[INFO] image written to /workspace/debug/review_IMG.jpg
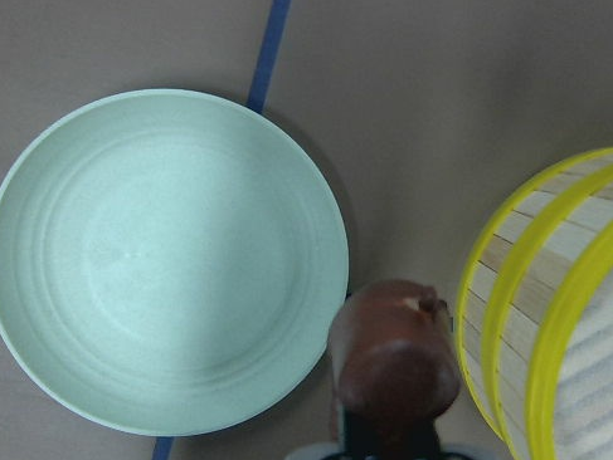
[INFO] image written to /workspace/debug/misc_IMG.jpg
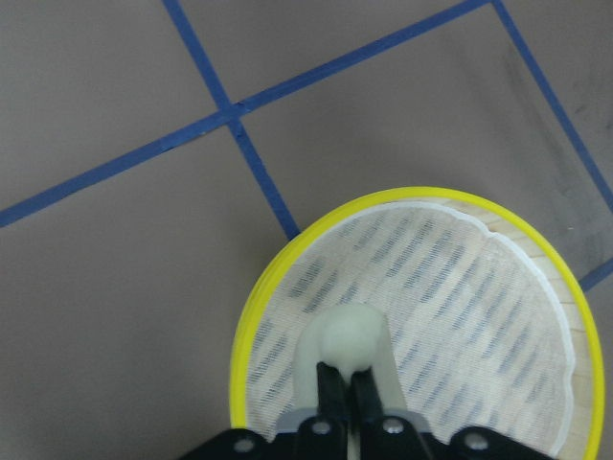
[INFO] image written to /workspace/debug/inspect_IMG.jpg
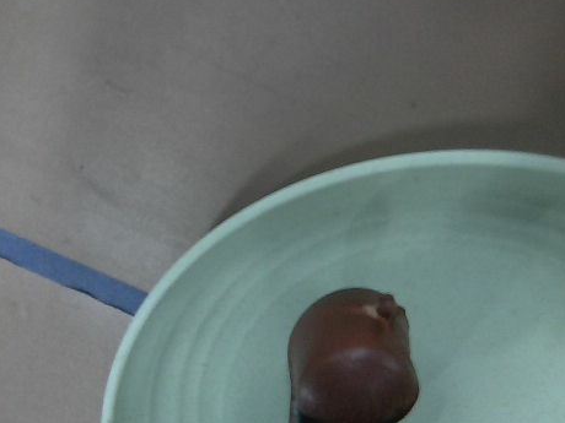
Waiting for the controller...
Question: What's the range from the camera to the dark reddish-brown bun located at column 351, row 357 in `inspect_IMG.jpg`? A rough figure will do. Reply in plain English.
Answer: The z-distance from the camera to the dark reddish-brown bun located at column 351, row 357 in `inspect_IMG.jpg` is 0.13 m.

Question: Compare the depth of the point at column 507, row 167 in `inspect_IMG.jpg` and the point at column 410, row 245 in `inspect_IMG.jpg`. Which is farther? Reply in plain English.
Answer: Out of the point at column 507, row 167 in `inspect_IMG.jpg` and the point at column 410, row 245 in `inspect_IMG.jpg`, the one further from the camera is the point at column 410, row 245 in `inspect_IMG.jpg`.

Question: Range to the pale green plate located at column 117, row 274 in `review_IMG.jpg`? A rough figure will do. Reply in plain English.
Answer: The scene depth at the pale green plate located at column 117, row 274 in `review_IMG.jpg` is 0.35 m.

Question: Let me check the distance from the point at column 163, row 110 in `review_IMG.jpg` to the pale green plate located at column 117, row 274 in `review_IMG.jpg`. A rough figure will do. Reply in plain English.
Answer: Straight-line distance, the point at column 163, row 110 in `review_IMG.jpg` to the pale green plate located at column 117, row 274 in `review_IMG.jpg`: 0.10 m.

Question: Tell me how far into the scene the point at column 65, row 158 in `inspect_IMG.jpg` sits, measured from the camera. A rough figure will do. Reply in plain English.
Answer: From the lens, the point at column 65, row 158 in `inspect_IMG.jpg` is about 0.17 m away.

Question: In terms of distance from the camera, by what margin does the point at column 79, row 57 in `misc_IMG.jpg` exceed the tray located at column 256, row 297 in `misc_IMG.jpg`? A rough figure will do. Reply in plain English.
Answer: Taking the tray located at column 256, row 297 in `misc_IMG.jpg` as the reference, the point at column 79, row 57 in `misc_IMG.jpg` is farther away by 0.06 m.

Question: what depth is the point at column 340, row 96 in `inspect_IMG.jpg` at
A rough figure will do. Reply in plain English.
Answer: The camera sees the point at column 340, row 96 in `inspect_IMG.jpg` at a depth of 0.15 m.

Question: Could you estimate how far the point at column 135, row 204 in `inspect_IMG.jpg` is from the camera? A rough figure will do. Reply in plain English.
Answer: The estimated depth of the point at column 135, row 204 in `inspect_IMG.jpg` from the camera is 0.17 m.

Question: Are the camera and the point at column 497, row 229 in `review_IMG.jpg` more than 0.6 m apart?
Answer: no

